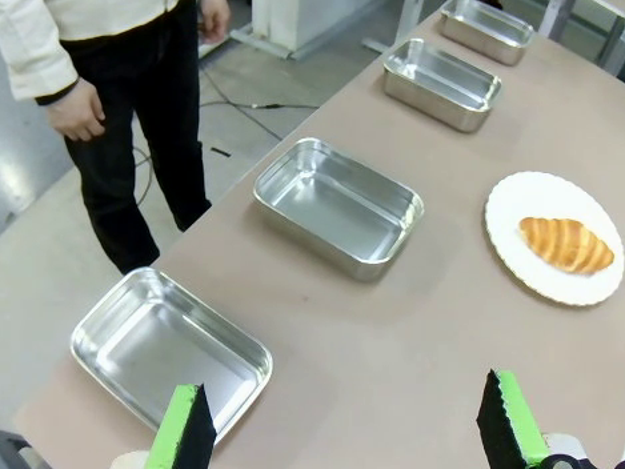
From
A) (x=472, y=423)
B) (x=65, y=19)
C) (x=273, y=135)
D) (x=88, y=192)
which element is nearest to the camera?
(x=472, y=423)

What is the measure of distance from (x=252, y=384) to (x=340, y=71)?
6.661 feet

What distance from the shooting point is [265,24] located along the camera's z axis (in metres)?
2.244

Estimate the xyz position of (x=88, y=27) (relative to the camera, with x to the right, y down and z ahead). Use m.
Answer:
(-0.369, -0.349, 0.695)

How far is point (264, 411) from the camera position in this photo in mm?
463

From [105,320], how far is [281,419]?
206mm

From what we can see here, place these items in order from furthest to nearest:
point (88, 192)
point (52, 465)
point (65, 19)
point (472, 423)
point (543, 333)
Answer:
point (88, 192) → point (65, 19) → point (543, 333) → point (472, 423) → point (52, 465)

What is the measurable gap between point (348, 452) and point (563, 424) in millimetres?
254

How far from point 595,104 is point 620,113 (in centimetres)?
6.6

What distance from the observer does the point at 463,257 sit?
59.4 centimetres

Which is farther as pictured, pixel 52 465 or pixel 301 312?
pixel 301 312

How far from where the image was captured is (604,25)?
297.1 centimetres

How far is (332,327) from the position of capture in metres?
0.524

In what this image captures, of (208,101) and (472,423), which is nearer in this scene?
(472,423)

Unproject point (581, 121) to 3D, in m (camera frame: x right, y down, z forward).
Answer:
(0.505, -0.218, 0.799)

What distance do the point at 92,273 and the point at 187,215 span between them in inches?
16.32

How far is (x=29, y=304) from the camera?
1.454m

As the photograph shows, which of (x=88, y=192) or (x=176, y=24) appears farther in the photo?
(x=88, y=192)

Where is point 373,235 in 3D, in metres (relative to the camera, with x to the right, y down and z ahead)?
(0.077, 0.000, 0.601)

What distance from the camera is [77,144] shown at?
3.101 feet

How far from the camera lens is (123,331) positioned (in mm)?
479

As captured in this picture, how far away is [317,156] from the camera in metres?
0.615

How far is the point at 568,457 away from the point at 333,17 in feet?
8.409
